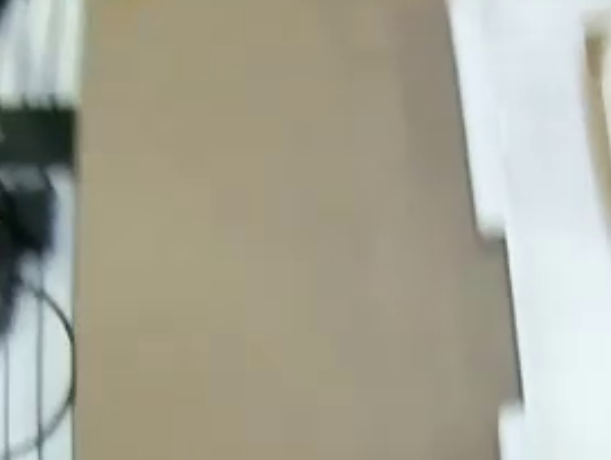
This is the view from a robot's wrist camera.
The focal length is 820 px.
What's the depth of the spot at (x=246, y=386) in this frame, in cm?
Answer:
about 45.6 cm
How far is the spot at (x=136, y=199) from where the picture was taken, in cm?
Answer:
about 49.9 cm
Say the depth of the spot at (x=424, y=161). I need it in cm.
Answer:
about 48.0 cm
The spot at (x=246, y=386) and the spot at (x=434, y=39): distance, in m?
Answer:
about 0.242 m
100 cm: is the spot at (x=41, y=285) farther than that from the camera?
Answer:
nope
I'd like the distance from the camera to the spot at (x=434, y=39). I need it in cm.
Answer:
about 50.2 cm
